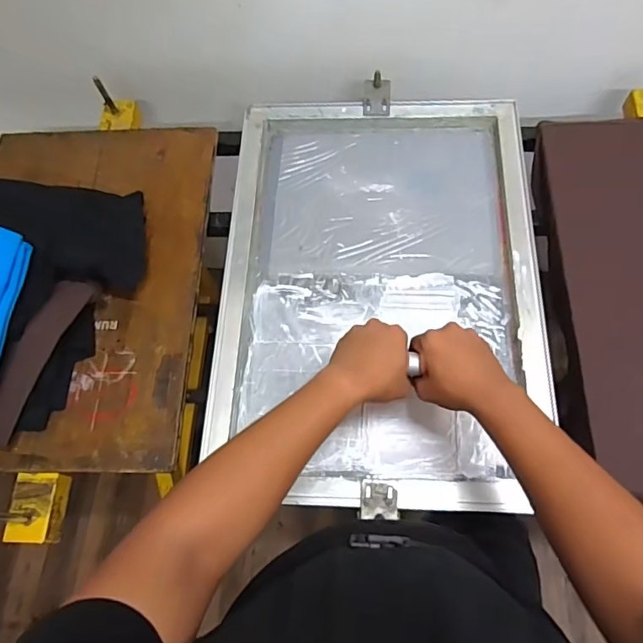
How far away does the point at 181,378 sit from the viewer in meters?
0.713

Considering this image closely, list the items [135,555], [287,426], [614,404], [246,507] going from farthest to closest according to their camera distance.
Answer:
1. [614,404]
2. [287,426]
3. [246,507]
4. [135,555]

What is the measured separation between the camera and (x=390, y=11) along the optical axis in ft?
3.559

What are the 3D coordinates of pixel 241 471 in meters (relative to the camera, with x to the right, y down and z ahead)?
(-0.069, 0.129, 0.409)

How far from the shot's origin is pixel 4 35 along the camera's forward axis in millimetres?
1241

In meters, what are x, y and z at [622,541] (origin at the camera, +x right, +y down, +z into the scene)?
(0.231, 0.169, 0.357)

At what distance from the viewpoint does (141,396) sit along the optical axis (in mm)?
703

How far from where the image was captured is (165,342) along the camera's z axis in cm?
73.3

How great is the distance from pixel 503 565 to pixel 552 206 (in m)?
0.558

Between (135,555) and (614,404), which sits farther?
(614,404)

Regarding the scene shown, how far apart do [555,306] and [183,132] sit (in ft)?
2.360

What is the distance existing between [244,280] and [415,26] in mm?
756

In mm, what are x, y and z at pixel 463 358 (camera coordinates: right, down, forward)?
(154, 41, 519)

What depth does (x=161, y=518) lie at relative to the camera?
0.368 metres

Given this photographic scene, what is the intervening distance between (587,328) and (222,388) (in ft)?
1.727

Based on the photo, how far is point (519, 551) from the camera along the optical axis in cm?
63.2

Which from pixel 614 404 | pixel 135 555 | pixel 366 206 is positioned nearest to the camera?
pixel 135 555

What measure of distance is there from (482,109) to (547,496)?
2.167ft

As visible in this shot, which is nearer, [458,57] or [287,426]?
[287,426]

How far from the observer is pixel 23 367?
2.301ft

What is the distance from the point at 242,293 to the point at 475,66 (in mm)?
773

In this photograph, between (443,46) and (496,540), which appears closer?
(496,540)

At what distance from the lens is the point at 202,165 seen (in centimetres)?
86.9
